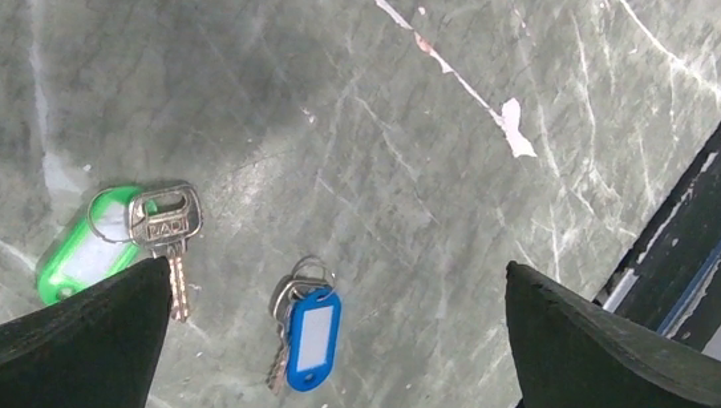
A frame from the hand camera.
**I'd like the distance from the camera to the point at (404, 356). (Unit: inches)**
approx. 10.7 inches

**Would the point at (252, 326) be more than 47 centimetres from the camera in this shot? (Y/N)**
N

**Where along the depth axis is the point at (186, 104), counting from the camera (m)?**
approx. 0.190 metres

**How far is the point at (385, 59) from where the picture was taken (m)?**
approx. 0.217 metres

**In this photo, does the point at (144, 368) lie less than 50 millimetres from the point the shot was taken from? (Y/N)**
N

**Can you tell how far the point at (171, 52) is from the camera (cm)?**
approx. 18.2 centimetres

